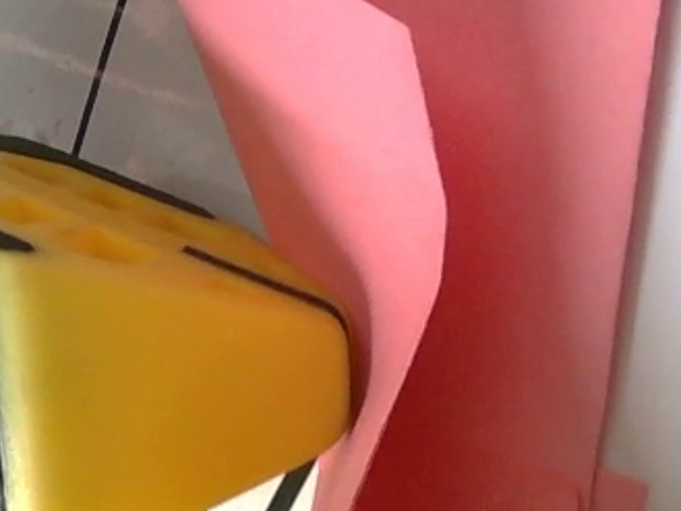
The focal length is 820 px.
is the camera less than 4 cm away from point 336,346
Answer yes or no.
no

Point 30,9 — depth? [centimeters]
20.8 cm

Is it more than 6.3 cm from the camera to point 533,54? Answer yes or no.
yes

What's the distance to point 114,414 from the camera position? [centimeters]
7.5 cm

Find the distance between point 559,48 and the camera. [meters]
0.087 m

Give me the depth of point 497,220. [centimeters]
9.0 cm

